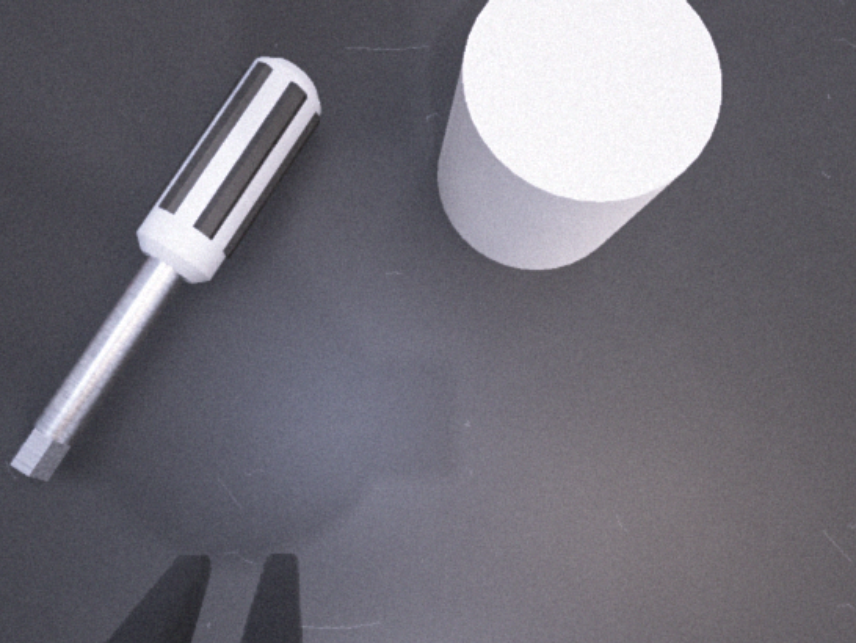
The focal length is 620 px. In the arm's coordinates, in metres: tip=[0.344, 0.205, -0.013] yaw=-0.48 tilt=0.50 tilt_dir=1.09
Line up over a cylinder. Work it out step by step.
Cylinder: pixel (573, 123)
Spot straight below the gripper: (271, 535)
Gap right in the picture ≈ 0.063 m
Gap up in the picture ≈ 0.082 m
Picture right, in the arm's axes = (cos(yaw), sin(yaw)) = (cos(-0.48), sin(-0.48)) = (0.887, -0.462)
Picture up, in the arm's axes = (-sin(yaw), cos(yaw)) = (0.462, 0.887)
Move = gap right × picture right + gap up × picture up = 0.063 × (0.887, -0.462) + 0.082 × (0.462, 0.887) = (0.094, 0.044) m
New position = tip + move = (0.344, 0.205) + (0.094, 0.044) = (0.438, 0.249) m
Length of the move = √(0.094² + 0.044²) = 0.104 m
Lined up to begin with (within 0.02 m)? 0.104 ≥ 0.02, so no
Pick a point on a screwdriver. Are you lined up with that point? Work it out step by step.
Screwdriver: pixel (185, 239)
Spot straight below the gripper: (271, 535)
Gap right in the picture ≈ -0.018 m
Gap up in the picture ≈ 0.069 m
Picture right, in the arm's axes = (cos(yaw), sin(yaw)) = (cos(-0.48), sin(-0.48)) = (0.887, -0.462)
Picture up, in the arm's axes = (-sin(yaw), cos(yaw)) = (0.462, 0.887)
Move = gap right × picture right + gap up × picture up = -0.018 × (0.887, -0.462) + 0.069 × (0.462, 0.887) = (0.016, 0.070) m
New position = tip + move = (0.344, 0.205) + (0.016, 0.070) = (0.360, 0.275) m
Length of the move = √(0.016² + 0.070²) = 0.072 m
Lined up (within 0.02 m)? 0.072 ≥ 0.02, so no
